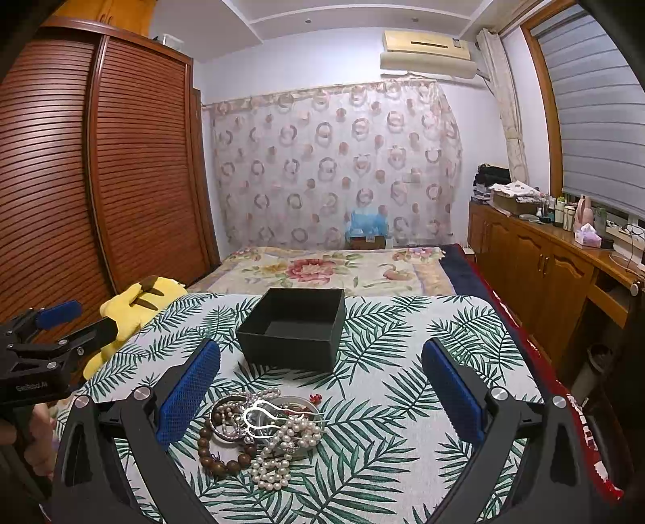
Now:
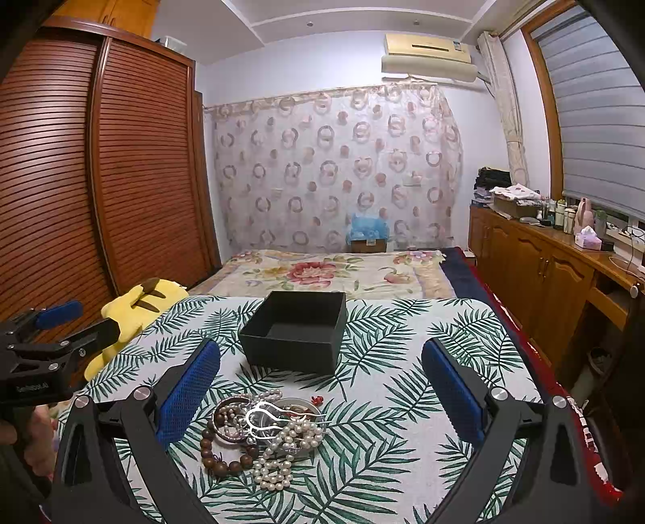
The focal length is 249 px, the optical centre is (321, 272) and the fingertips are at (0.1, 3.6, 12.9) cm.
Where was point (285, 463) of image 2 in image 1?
[283, 463]
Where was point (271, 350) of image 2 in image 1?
[269, 347]
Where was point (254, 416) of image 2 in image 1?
[251, 414]
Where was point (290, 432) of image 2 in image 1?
[288, 431]
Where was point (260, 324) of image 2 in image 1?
[258, 322]
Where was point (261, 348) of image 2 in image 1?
[259, 346]
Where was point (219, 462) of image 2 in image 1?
[216, 461]
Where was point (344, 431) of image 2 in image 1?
[342, 430]
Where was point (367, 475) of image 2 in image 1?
[365, 474]
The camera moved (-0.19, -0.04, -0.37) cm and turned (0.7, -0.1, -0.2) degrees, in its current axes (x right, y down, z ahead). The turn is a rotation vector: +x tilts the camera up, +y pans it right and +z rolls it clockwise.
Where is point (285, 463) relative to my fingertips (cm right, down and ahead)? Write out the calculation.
Match in image 1: (283, 463)
Lens distortion: too large to triangulate
Depth: about 18.2 cm
Right of the camera: about -3.4 cm
Down from the camera: about 18.2 cm
From the fingertips = (right, down, depth) - fingertips = (-3.4, 18.2, 18.2) - (0.1, 3.6, 12.9) = (-3.5, 14.6, 5.3) cm
Between the fingers? no
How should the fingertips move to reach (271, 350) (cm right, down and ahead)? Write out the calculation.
Match in image 1: (269, 347)
Lens distortion: small
With the camera's turn undone = (269, 347) rotated by (-0.7, 0.1, 0.2) degrees = (269, 350)
Parallax in x = 269 - 271 = -2 px, too small to triangulate
Depth: about 30.5 cm
Right of the camera: about -6.5 cm
Down from the camera: about 10.0 cm
From the fingertips = (right, down, depth) - fingertips = (-6.5, 10.0, 30.5) - (0.1, 3.6, 12.9) = (-6.6, 6.4, 17.6) cm
Between the fingers? no
